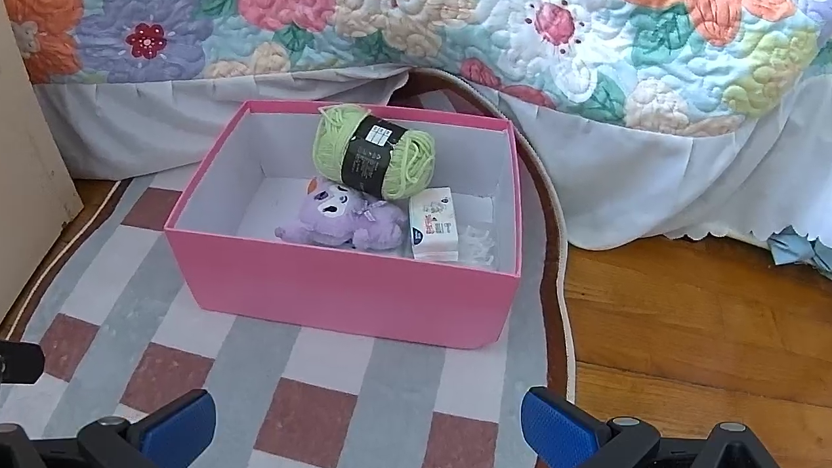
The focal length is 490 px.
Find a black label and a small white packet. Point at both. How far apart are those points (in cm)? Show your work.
Black label: pixel (373, 153), depth ≈ 41.6 cm
Small white packet: pixel (435, 225), depth ≈ 42.8 cm
Difference across the image ≈ 8.3 cm
Depth difference = 42.8 - 41.6 = 1.2 cm
Total distance = sqrt(difference across the image^2 + depth difference^2) = sqrt(8.3^2 + 1.2^2) = 8.4 cm
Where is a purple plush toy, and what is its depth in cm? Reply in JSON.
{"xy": [343, 222], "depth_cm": 43.4}
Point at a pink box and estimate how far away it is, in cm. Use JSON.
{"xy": [343, 291], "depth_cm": 37.2}
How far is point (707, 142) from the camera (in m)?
0.361
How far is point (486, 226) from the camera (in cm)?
46.8
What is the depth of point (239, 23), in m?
0.490
